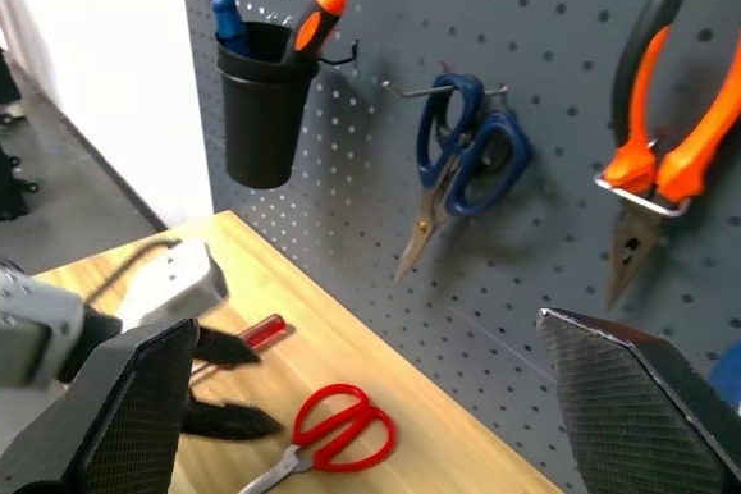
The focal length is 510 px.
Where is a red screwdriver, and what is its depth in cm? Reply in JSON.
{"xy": [312, 28], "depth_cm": 34.8}
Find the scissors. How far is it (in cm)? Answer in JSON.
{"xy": [361, 414], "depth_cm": 45.9}
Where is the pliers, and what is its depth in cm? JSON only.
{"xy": [654, 188], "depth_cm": 23.7}
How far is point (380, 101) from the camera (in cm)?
38.7
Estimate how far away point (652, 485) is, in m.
0.069
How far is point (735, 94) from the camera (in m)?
0.197
